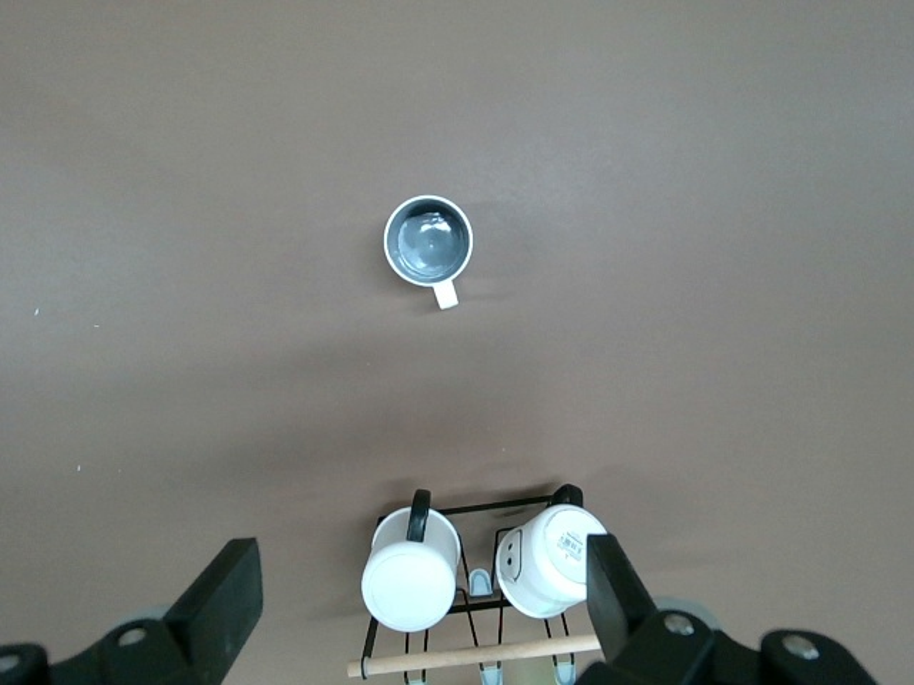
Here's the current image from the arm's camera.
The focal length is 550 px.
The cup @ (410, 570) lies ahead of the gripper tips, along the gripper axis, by 13.0 in.
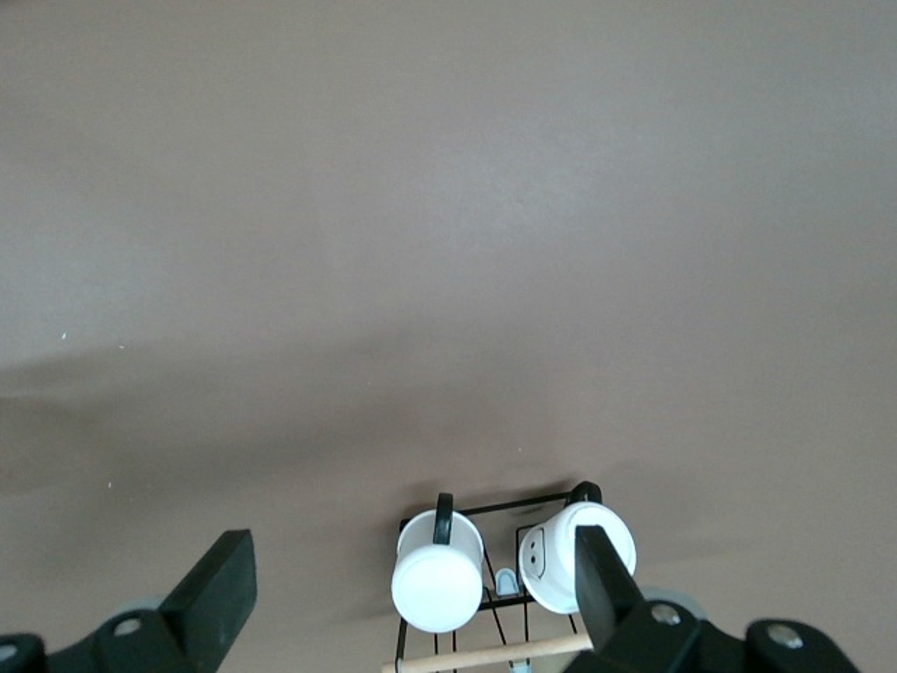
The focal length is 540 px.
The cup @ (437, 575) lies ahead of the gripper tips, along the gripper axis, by 13.1 in.
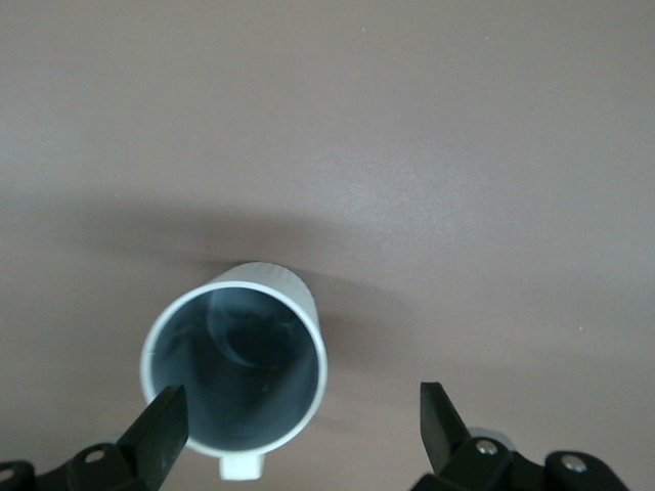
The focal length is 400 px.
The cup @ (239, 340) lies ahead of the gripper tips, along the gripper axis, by 4.0 in.
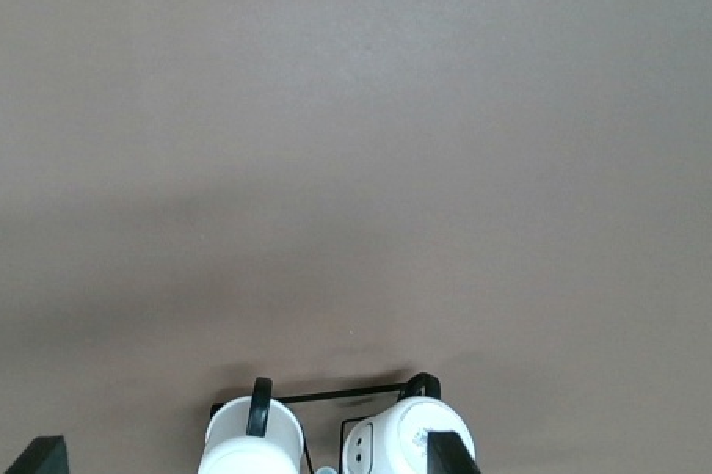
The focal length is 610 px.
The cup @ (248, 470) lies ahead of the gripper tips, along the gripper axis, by 12.8 in.
